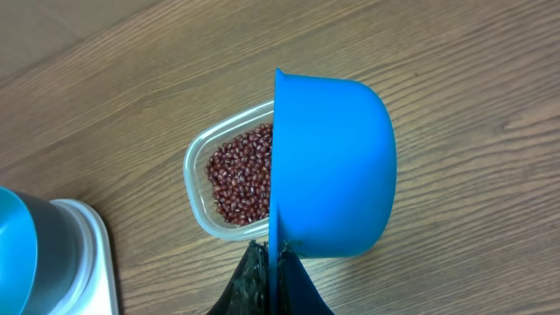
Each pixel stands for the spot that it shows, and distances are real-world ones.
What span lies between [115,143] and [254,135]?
22.9 cm

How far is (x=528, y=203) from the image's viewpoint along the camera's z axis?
27.9 cm

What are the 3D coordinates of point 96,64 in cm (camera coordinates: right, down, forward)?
(-28.6, -14.5, 44.5)

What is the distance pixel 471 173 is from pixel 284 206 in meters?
0.29

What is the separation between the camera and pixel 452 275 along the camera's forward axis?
0.28 meters

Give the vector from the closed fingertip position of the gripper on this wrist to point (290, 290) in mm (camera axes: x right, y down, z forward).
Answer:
(3, -5, -32)

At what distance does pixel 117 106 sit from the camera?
0.42 metres

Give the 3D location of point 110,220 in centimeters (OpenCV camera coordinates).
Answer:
(-22.0, 8.4, 37.3)

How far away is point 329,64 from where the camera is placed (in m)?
0.36

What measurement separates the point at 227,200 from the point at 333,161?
21.9cm

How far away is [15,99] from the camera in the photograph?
464 millimetres

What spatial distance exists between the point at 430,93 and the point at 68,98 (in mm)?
517

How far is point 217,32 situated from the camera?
0.41 meters

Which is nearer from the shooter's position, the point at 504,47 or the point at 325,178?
the point at 325,178

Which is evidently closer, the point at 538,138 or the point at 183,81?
the point at 538,138

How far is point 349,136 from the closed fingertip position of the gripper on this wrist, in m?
0.05

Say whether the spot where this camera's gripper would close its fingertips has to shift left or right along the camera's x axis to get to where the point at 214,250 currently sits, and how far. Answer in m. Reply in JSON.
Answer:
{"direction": "left", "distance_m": 0.074}

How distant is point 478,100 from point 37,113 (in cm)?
61.9

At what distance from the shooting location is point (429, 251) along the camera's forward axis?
287mm

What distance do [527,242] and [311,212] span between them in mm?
298

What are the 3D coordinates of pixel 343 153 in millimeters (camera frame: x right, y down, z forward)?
(22, -1, 95)

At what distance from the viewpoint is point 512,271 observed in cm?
26.9

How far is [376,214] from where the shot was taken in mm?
100

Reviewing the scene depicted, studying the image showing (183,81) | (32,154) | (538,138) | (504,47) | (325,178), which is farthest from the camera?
(32,154)

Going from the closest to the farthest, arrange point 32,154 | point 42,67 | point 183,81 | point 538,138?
point 538,138 < point 183,81 < point 32,154 < point 42,67

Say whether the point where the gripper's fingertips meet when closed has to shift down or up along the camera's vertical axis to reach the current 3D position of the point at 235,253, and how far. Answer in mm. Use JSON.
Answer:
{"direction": "down", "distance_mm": 78}

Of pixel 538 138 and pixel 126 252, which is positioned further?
pixel 126 252
